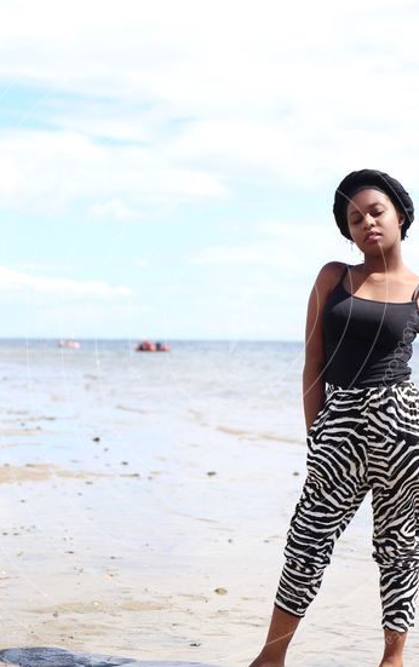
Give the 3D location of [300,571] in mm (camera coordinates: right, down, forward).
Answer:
(399, 1043, 4565)

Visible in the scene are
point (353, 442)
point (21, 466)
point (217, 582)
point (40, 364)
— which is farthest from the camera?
point (40, 364)

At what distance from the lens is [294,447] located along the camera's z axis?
1392cm

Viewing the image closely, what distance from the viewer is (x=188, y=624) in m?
5.66

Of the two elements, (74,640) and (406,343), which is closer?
(406,343)

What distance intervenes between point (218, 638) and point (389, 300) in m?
2.11

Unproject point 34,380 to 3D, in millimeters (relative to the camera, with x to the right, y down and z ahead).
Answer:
(-5053, 1370, 30524)

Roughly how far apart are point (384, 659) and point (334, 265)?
5.72ft

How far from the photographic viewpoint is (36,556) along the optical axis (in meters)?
7.18

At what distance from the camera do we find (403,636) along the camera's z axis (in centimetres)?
458

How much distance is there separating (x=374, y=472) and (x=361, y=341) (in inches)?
22.1

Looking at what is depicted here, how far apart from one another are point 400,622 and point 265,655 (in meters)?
0.61

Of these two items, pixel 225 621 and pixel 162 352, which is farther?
pixel 162 352

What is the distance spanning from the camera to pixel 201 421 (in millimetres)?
17363

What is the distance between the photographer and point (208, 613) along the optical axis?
5.90m

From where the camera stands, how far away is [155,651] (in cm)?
517

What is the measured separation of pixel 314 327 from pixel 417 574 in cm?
119

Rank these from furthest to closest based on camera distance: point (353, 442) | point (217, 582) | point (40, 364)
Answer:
1. point (40, 364)
2. point (217, 582)
3. point (353, 442)

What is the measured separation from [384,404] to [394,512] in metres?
0.49

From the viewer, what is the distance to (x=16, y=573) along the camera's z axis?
664 cm

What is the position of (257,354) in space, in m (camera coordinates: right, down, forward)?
(2.96, 1.28, 64.99)

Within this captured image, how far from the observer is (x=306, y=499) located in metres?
4.55

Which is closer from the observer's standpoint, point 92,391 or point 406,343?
point 406,343
